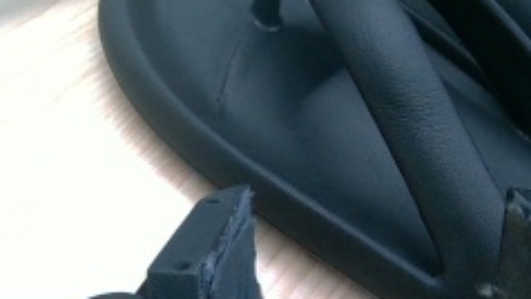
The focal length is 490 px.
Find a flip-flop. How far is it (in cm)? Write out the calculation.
Location: (293, 88)
Edges: (323, 255), (495, 3)
Size in the image = √((495 − 323)² + (255 − 3)²) = 305 px
Physical size ≈ 11.5 cm
Depth = focal length × physical size ÷ size in the image = 490 × 11.5 ÷ 305 = 18.5 cm
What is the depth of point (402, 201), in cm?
17.2
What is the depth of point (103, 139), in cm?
16.6
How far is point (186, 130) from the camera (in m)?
0.164
